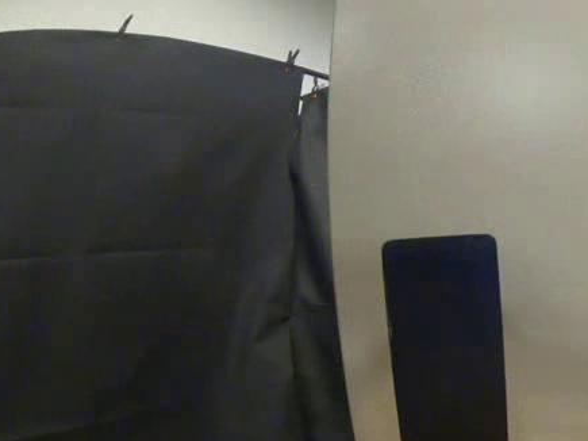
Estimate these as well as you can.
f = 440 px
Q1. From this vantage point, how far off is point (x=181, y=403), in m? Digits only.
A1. 0.870

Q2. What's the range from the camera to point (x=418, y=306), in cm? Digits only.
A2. 11.3

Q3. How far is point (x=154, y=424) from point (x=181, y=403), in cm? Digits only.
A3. 8.1

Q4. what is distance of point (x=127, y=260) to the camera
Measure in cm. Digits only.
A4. 93.2

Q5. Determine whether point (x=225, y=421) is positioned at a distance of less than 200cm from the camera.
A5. yes

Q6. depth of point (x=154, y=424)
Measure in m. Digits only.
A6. 0.825

